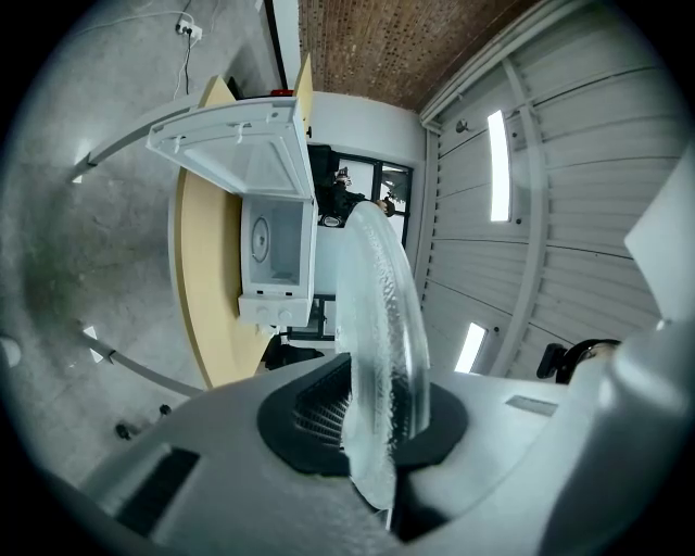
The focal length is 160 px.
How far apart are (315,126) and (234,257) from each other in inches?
122.51

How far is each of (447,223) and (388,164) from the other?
5.436ft

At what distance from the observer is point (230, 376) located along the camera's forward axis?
42.3 centimetres

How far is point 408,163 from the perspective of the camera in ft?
9.100

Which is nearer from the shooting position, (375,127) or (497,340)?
(497,340)

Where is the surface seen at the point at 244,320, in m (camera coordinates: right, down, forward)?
(-0.369, 0.159, 0.502)

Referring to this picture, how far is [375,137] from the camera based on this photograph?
244.9 centimetres

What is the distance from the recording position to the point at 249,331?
0.599m

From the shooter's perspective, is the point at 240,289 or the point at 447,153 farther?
the point at 447,153

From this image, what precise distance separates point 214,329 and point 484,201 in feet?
8.896

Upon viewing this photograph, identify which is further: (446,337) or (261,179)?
(446,337)

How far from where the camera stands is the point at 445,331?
90.75 inches

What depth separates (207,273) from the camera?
1.121ft

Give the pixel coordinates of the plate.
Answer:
(380, 304)

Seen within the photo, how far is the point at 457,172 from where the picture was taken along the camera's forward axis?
82.80 inches

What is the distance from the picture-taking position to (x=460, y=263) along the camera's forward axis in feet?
6.992

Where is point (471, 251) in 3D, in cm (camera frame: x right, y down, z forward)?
(164.0, -32.4, 192.5)

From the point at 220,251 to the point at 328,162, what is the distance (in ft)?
8.637
